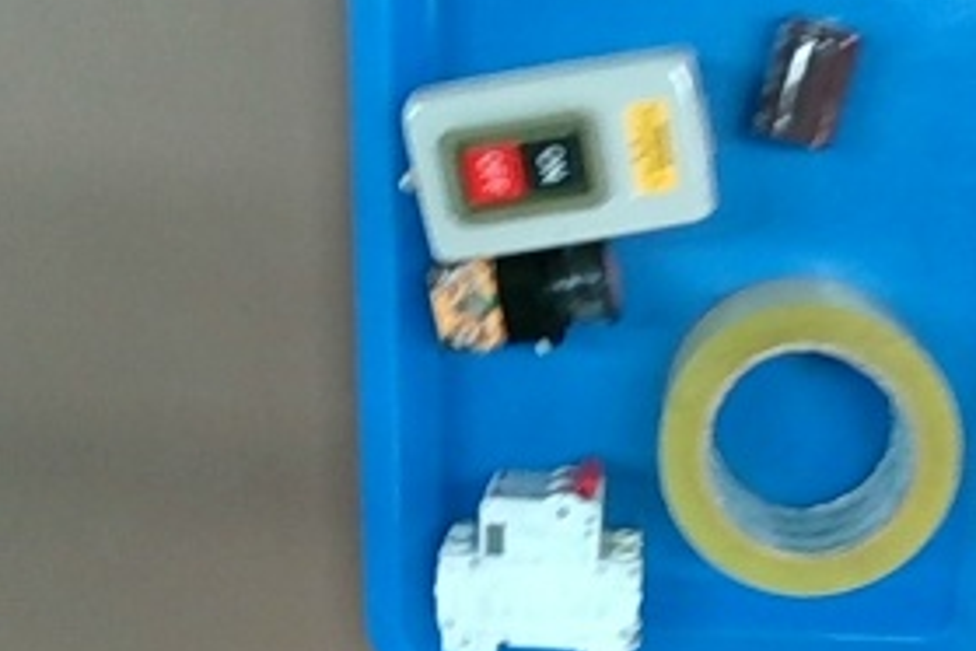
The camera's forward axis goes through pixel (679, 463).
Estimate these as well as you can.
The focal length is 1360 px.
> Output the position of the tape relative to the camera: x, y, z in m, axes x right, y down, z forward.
[0.053, 0.033, 0.515]
